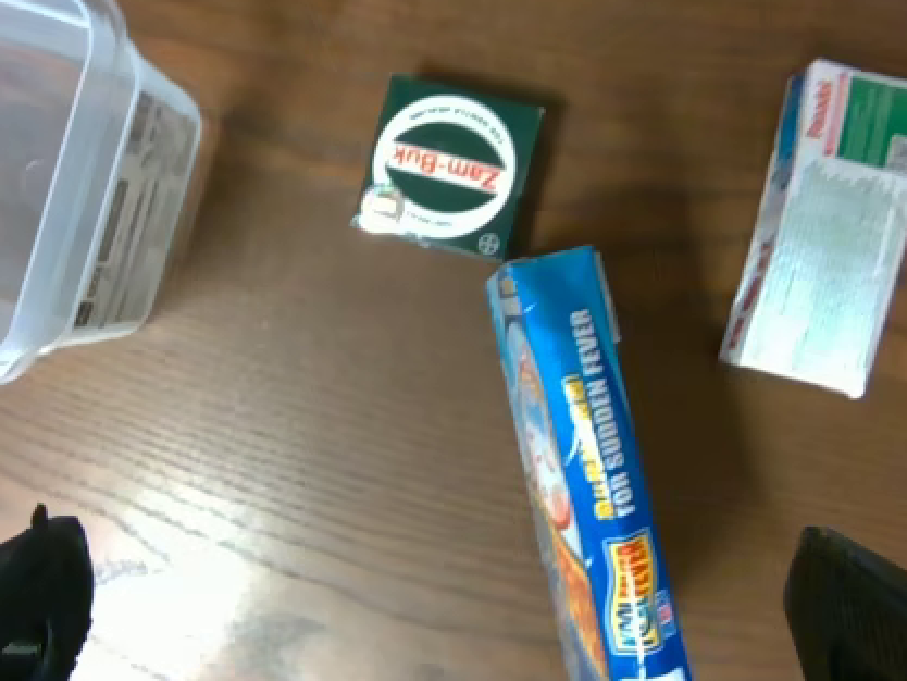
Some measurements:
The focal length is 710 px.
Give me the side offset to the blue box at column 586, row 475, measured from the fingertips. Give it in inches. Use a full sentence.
Lining my fingers up with the blue box at column 586, row 475 takes a sideways move of 1.6 inches to the right.
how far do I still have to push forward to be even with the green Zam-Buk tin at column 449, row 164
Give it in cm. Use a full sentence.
Along the tool axis, the green Zam-Buk tin at column 449, row 164 sits beyond the tool tip by 20.6 centimetres.
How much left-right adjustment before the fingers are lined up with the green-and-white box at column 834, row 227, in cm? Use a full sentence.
Lining my fingers up with the green-and-white box at column 834, row 227 takes a sideways move of 14.7 centimetres to the right.
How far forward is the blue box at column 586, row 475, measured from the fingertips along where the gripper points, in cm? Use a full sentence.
The blue box at column 586, row 475 lies ahead of the gripper tips, along the gripper axis, by 9.2 centimetres.
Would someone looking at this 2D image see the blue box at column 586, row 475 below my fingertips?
No.
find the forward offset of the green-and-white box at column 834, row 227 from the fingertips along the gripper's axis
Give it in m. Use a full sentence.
The forward distance from the fingertips along the tool axis to the green-and-white box at column 834, row 227 is 0.182 metres.
